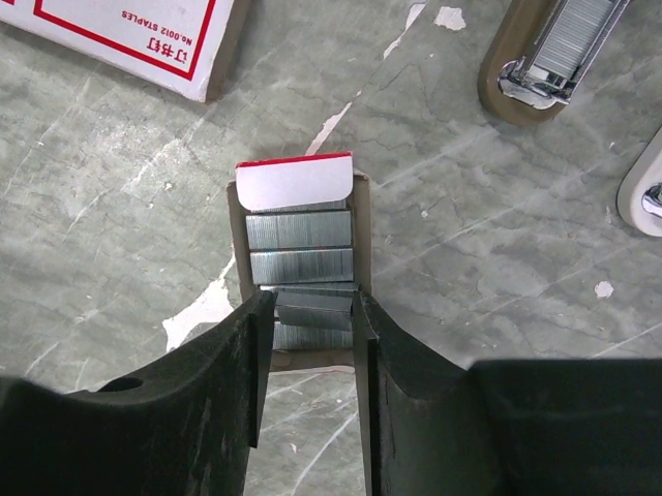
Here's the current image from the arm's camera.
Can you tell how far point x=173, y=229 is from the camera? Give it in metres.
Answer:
Roughly 0.155 metres.
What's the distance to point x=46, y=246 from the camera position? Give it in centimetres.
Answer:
Roughly 15.7 centimetres.
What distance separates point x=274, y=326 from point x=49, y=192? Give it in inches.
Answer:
Roughly 3.5 inches.
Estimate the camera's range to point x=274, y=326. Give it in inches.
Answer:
Roughly 5.8 inches.
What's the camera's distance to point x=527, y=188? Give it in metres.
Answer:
Roughly 0.150 metres.
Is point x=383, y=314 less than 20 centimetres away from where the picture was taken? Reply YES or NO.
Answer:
YES.
